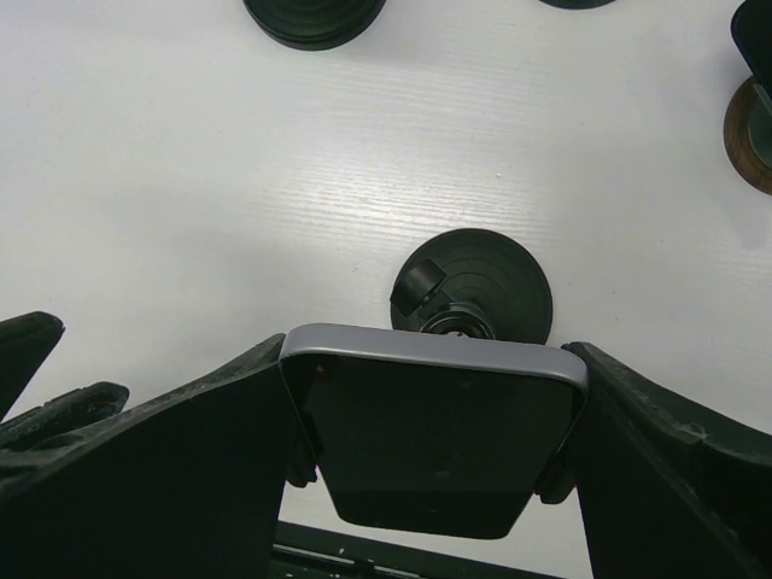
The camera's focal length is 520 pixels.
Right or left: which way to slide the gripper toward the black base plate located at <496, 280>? My answer: right.
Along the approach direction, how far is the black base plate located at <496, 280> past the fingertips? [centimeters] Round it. Around 15 centimeters to go.
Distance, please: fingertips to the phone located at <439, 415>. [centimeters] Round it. 3 centimeters.
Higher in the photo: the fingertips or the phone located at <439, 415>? The fingertips are higher in the photo.
